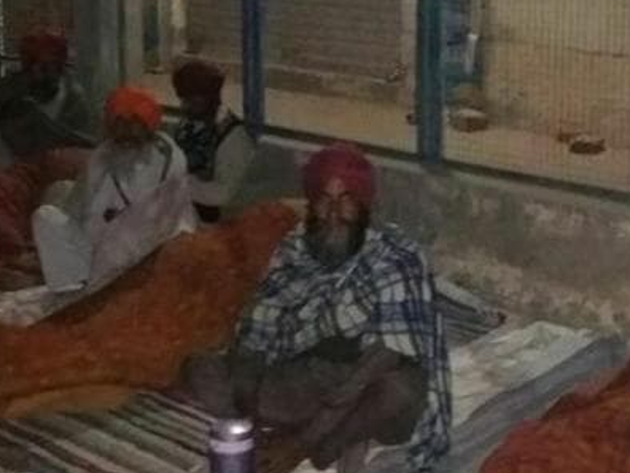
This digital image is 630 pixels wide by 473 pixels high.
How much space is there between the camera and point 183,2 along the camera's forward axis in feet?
31.4

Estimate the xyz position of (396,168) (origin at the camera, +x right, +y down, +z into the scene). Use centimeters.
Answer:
(34, -28, 730)

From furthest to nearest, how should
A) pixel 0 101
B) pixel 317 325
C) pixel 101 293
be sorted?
pixel 0 101, pixel 101 293, pixel 317 325

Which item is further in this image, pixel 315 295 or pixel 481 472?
pixel 315 295

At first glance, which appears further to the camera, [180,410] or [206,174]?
[206,174]

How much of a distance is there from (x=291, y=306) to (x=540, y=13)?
6.14 ft

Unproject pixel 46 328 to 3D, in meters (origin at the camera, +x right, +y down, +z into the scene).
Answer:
(-0.95, 0.33, 6.29)

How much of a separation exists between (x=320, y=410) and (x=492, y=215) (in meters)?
1.77

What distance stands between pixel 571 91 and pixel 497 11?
0.51 m

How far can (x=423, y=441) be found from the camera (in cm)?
526

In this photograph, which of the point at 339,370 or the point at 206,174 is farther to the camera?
the point at 206,174

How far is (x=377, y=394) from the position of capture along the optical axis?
204 inches

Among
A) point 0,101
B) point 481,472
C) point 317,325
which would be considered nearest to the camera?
point 481,472

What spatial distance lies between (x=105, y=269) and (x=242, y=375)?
5.55 ft

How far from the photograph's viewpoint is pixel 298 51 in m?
8.27

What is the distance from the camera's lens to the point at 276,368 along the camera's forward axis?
5526mm

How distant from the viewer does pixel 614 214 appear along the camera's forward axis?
248 inches

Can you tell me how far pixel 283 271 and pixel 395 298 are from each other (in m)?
0.50

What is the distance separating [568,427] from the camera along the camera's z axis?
15.5ft

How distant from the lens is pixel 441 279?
6953 mm

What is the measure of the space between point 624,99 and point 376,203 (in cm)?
130

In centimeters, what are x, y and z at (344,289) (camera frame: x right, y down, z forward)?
(9, 16, 544)

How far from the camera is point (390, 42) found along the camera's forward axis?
8.12 metres
